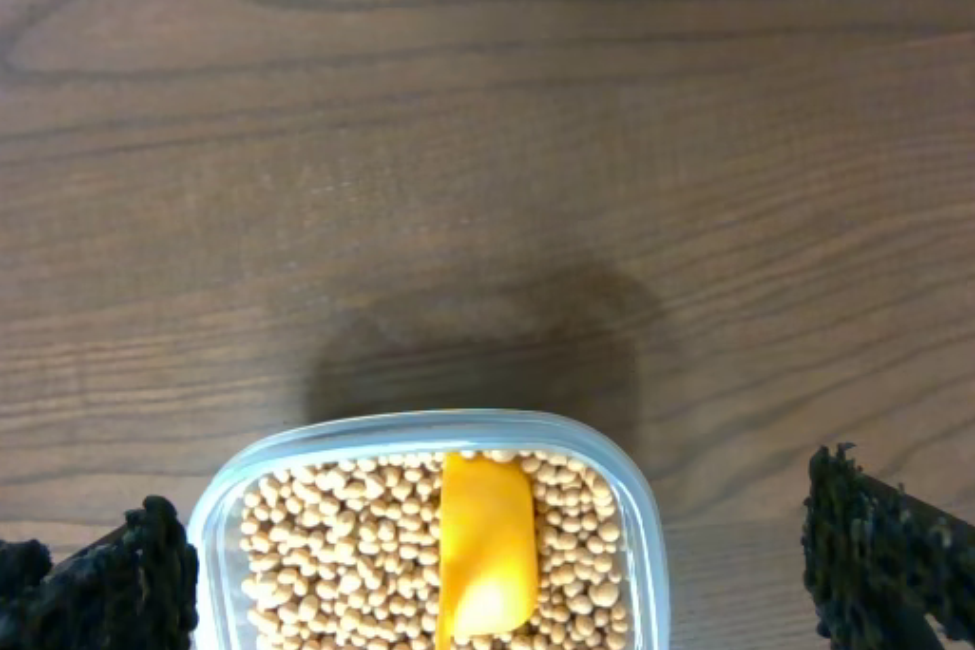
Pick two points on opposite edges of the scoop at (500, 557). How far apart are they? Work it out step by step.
Physical size ≈ 3.2 cm
Endpoints: (442, 556), (537, 559)
Size in pixels = √((537 − 442)² + (559 − 556)²) = 95 px
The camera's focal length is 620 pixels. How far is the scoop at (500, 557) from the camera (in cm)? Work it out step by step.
Depth = focal length × physical size ÷ size in pixels = 620 × 3.2 ÷ 95 = 20.9 cm
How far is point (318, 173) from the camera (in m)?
0.27
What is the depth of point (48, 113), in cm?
27.9
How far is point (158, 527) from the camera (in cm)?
8.9
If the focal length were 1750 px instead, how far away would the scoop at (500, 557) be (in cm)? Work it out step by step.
Depth = focal length × physical size ÷ size in pixels = 1750 × 3.2 ÷ 95 = 58.9 cm
